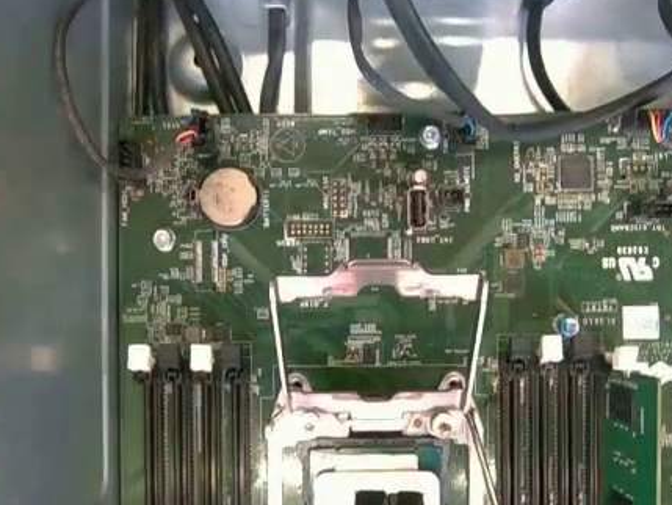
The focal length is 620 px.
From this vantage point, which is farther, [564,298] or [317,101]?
[317,101]

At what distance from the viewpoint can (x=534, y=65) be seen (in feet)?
0.739

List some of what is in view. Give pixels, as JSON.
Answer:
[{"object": "cpu cover", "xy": [375, 279]}, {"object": "thin wire locking lever", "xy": [489, 482]}]

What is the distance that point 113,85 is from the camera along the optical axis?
22.4 centimetres

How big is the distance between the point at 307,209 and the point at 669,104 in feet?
0.459

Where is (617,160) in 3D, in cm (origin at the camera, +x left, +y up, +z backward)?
(-10.0, 3.3, -21.9)

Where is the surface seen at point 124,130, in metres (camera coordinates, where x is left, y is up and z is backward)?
(0.075, 0.043, -0.224)

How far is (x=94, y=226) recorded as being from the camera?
0.210 m

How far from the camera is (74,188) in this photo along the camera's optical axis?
196 millimetres

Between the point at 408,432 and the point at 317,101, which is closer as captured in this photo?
the point at 408,432

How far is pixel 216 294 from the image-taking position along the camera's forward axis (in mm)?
221

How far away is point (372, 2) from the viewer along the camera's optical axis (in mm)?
238

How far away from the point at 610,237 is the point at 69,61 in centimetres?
18.8

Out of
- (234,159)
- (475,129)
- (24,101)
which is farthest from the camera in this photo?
(234,159)

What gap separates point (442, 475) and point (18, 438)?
13.1cm

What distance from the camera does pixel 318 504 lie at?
0.681 ft

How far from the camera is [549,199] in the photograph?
21.9cm

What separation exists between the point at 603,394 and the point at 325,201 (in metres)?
0.116
